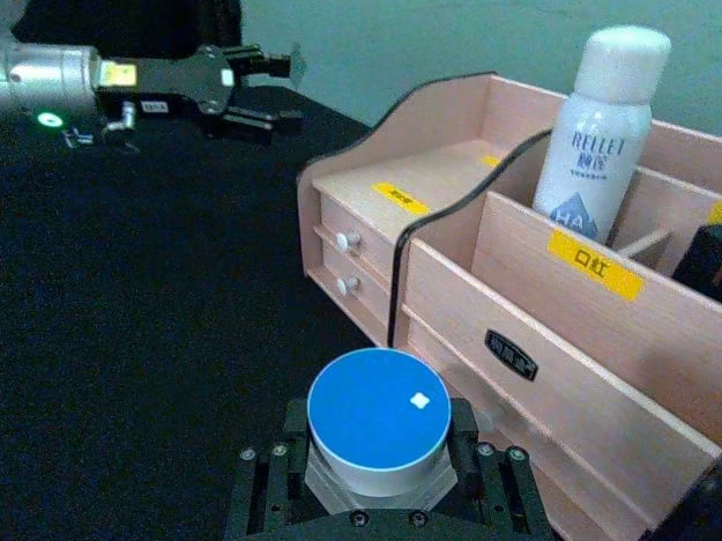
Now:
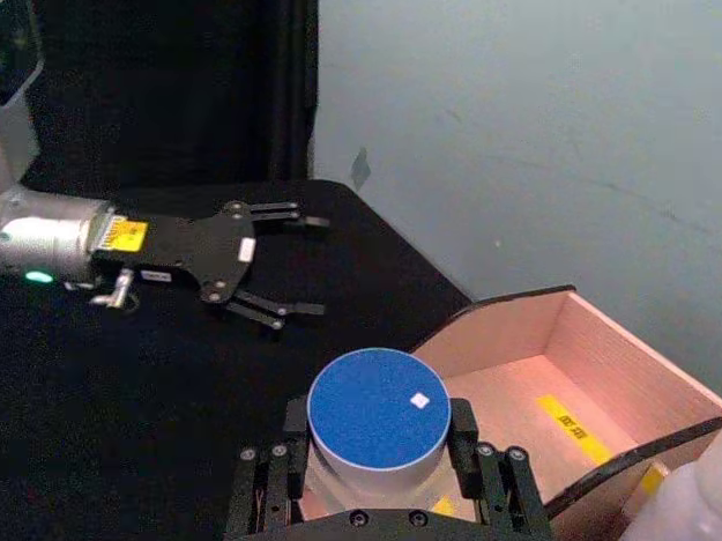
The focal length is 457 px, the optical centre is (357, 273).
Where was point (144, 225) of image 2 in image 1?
[134, 66]
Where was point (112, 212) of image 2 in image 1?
[100, 58]
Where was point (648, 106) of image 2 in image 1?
out of view
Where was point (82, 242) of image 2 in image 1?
[86, 77]
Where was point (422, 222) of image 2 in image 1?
[363, 96]
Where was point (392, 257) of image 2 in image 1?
[342, 130]
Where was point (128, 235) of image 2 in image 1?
[122, 73]
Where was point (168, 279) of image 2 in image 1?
[165, 109]
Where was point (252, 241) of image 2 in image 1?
[230, 71]
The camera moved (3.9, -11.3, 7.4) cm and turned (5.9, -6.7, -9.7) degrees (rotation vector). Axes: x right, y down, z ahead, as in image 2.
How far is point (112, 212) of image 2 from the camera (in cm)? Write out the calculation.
In image 1: (100, 58)
Lens distortion: small
Without the rotation = (100, 58) rotated by (-5.9, 6.7, 9.7) degrees = (207, 90)
Shift in y = 90 - 212 = -122 px
Pixels from centre = 90 - 273 = -183 px
Depth = (focal length · move down - pixels from centre · move ahead) / shift = (457 · (-11.3) - (-183) · 7.4) / (-122) = (-5164.1 - (-1354.2)) / (-122) = -3809.9 / (-122) = 31.2 cm
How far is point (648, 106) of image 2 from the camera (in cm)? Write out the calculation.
In image 1: out of view, so can't triangulate
Depth by eye ≈ 32.3 cm
